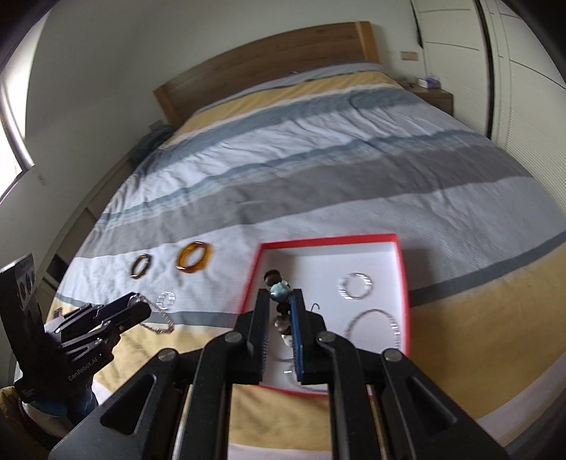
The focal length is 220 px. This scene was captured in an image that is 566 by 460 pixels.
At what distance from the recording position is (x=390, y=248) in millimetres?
281

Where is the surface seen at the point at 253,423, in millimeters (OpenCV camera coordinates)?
(-32, 223, 189)

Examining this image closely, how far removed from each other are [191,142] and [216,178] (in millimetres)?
692

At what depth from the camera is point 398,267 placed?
255mm

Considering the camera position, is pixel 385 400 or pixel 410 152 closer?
pixel 385 400

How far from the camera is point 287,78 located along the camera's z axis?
116.2cm

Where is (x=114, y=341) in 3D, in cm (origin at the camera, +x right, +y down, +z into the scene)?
(-13.3, 8.3, 12.2)

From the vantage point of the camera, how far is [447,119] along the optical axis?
1.673 feet

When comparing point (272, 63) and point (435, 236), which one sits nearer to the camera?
point (435, 236)

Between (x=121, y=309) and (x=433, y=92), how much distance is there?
1.902 meters

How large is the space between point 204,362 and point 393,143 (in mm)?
593

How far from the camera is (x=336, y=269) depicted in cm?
30.2

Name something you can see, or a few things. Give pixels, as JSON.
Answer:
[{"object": "silver ring band", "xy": [356, 286]}]

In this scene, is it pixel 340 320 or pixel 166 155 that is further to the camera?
pixel 166 155

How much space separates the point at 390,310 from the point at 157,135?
207.8 centimetres

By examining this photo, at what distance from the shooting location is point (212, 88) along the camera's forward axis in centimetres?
138.7

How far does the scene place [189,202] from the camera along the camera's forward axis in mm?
577

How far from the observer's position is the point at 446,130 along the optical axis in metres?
0.457
